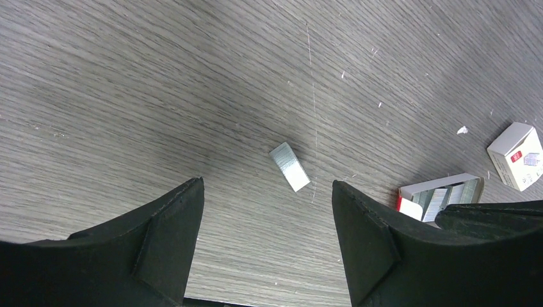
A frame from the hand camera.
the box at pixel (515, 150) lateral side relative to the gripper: Right
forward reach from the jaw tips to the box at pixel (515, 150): 0.053 m
